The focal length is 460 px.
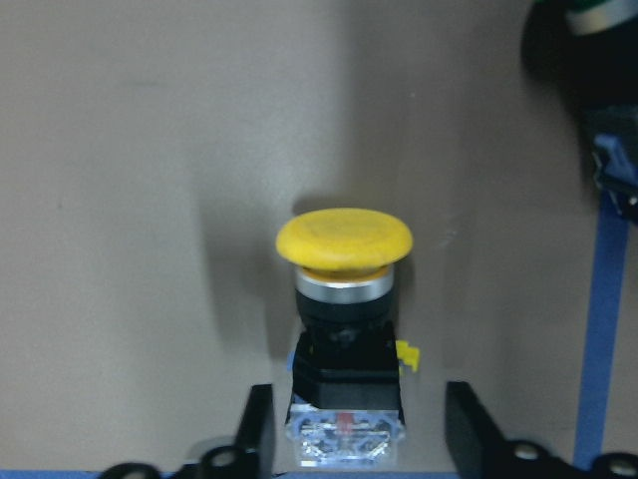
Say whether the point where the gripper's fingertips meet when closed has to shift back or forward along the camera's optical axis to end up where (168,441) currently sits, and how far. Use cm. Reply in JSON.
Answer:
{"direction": "forward", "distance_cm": 2.3}

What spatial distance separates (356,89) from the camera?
0.455 feet

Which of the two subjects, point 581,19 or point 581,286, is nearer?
point 581,19

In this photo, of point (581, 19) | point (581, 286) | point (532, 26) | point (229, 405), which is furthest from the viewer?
point (229, 405)

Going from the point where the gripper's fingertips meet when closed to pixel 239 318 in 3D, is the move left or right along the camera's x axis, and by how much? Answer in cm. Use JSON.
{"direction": "left", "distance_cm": 4.2}

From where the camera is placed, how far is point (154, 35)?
138 millimetres

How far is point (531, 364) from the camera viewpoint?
0.533 ft

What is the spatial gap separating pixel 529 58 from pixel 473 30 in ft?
0.060

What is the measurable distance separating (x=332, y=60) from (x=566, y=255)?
0.097 meters

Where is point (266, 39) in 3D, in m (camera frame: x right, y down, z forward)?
(-0.016, -0.060, 0.136)

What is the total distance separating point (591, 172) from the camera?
0.141 meters

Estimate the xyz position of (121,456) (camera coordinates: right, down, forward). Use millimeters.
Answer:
(-81, 87, 187)

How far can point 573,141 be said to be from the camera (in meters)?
0.139

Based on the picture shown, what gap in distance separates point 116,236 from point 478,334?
129 mm

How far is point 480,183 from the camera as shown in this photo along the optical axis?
0.475 ft

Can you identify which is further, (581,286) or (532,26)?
(581,286)

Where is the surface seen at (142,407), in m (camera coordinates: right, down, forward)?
(-0.070, 0.064, 0.179)

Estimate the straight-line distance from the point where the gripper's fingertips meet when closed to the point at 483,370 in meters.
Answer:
0.047

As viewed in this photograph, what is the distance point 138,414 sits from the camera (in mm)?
180

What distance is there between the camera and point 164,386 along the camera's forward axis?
17.6cm

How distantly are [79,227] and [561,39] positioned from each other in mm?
162

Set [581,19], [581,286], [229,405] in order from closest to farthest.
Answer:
[581,19]
[581,286]
[229,405]

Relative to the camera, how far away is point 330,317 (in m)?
0.131

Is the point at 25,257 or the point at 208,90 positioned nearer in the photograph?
the point at 208,90

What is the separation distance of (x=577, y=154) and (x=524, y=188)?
1.8cm

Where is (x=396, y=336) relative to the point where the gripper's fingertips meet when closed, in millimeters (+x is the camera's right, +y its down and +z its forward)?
(14, -24, 3)

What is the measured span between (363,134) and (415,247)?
41 mm
